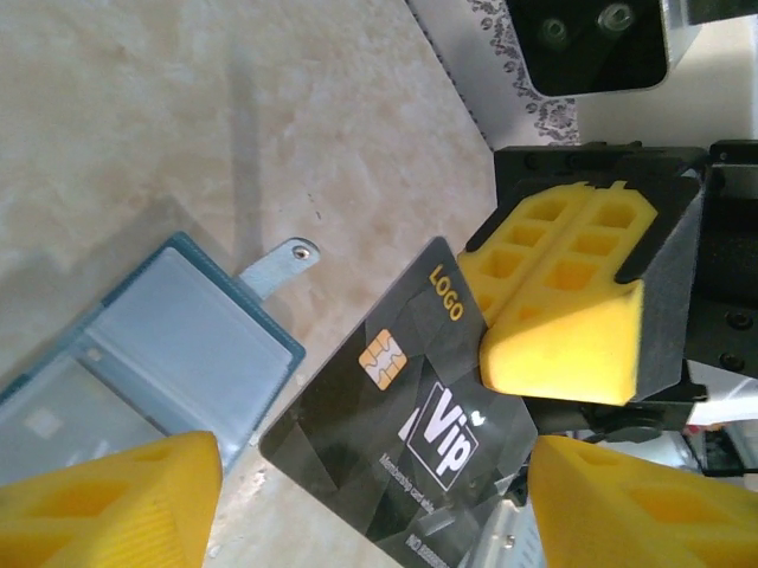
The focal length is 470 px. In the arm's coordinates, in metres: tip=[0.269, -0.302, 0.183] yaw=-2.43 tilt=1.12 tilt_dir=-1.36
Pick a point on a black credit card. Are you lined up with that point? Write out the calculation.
Black credit card: at (391, 439)
Spot straight below the gripper: (375, 457)
Error right in the picture ≈ 0.003 m
Error up in the picture ≈ 0.004 m
Picture right, in the arm's axes = (cos(yaw), sin(yaw)) = (cos(-2.43), sin(-2.43)) = (-0.757, -0.653)
Picture up, in the arm's axes = (-sin(yaw), cos(yaw)) = (0.653, -0.757)
Move = error right · picture right + error up · picture up = 0.003 · (-0.757, -0.653) + 0.004 · (0.653, -0.757) = (0.000, -0.005) m
New position = tip + move = (0.269, -0.302) + (0.000, -0.005) = (0.269, -0.307) m
Length of the move = √(0.000² + (-0.005)²) = 0.005 m
Lined up (within 0.02 m)? 0.005 < 0.02, so yes
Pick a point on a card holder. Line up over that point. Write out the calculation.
Card holder: at (179, 343)
Spot straight below the gripper: (375, 457)
Error right in the picture ≈ 0.018 m (measured in the arm's xy plane; from this camera angle, the point appears left of the landing spot)
Error up in the picture ≈ 0.067 m
Picture right, in the arm's axes = (cos(yaw), sin(yaw)) = (cos(-2.43), sin(-2.43)) = (-0.757, -0.653)
Picture up, in the arm's axes = (-sin(yaw), cos(yaw)) = (0.653, -0.757)
Move = error right · picture right + error up · picture up = 0.018 · (-0.757, -0.653) + 0.067 · (0.653, -0.757) = (0.030, -0.062) m
New position = tip + move = (0.269, -0.302) + (0.030, -0.062) = (0.299, -0.364) m
Length of the move = √(0.030² + (-0.062)²) = 0.069 m
Lined up already (within 0.02 m)? 0.069 ≥ 0.02, so no
